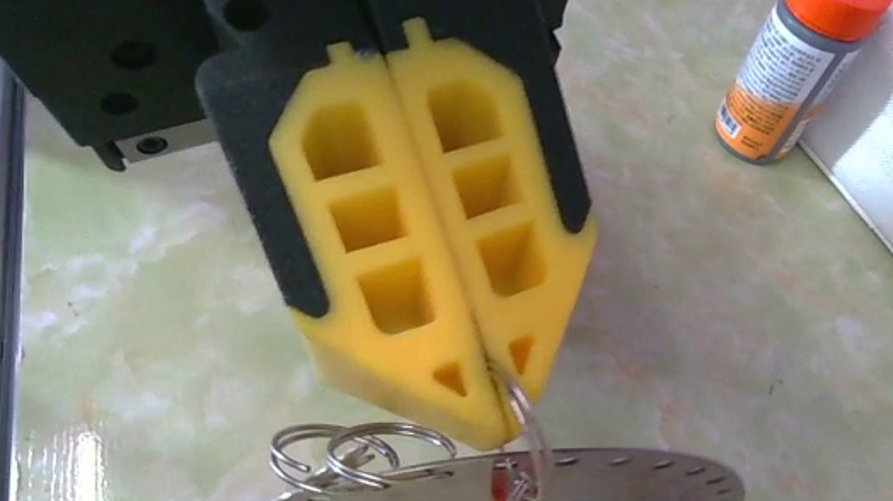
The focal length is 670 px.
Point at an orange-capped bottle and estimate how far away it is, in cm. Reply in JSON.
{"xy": [834, 4], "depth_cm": 32.8}
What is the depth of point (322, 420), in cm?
28.3
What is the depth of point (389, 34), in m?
0.10
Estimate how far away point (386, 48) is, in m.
0.10
